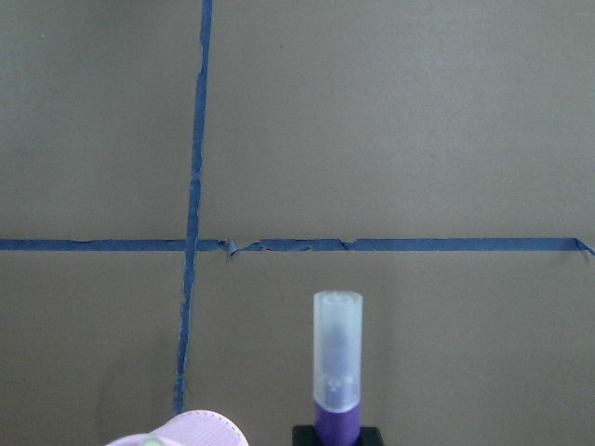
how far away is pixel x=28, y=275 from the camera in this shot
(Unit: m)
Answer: around 0.372 m
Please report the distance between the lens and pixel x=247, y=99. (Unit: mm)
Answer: around 390 mm
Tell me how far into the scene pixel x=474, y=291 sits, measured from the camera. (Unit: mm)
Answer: around 330 mm
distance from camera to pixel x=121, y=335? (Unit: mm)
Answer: around 351 mm
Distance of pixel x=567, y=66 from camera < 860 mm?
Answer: yes
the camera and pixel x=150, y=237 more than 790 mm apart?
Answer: no
